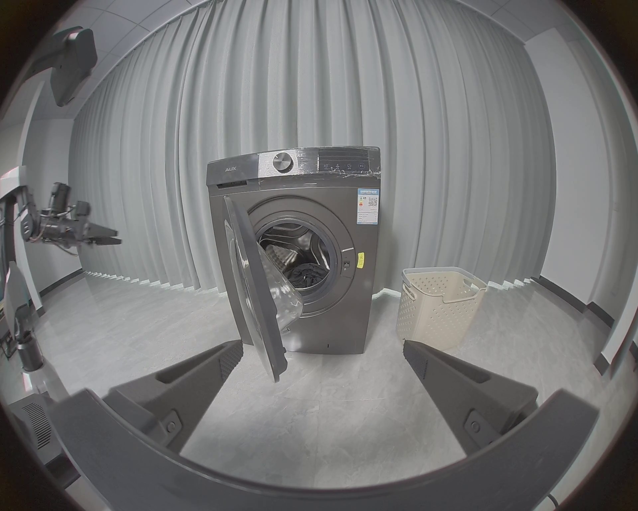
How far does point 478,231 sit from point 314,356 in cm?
139.8

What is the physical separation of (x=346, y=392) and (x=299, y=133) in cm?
134.3

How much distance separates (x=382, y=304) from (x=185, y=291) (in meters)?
1.605

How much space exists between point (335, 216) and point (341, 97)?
847 mm

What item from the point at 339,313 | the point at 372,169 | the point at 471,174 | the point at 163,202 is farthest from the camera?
the point at 163,202

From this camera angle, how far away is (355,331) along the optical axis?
2.184 ft

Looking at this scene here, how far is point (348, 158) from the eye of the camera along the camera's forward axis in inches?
18.26

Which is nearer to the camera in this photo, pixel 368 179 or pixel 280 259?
pixel 368 179

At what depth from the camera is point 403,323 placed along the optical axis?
2.469 ft

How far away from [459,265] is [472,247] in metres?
0.174

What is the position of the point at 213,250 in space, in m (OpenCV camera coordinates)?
(-0.782, -0.037, 1.150)

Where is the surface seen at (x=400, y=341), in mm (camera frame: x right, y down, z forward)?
(413, 444, 776)

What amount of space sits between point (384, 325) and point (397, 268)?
1.478 ft

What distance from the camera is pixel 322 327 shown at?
67.2 centimetres

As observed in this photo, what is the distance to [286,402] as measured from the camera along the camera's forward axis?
516 mm

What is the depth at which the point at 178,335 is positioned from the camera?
782 millimetres

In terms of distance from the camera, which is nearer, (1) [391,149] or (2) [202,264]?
(1) [391,149]

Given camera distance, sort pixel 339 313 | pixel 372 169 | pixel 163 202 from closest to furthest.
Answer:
pixel 372 169
pixel 339 313
pixel 163 202

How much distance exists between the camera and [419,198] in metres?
0.977

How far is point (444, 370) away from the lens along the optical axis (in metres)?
0.060

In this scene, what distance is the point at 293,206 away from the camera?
53.5 centimetres

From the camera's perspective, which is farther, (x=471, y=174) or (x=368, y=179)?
(x=471, y=174)

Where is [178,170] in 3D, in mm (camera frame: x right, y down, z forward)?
(-1018, -607, 951)
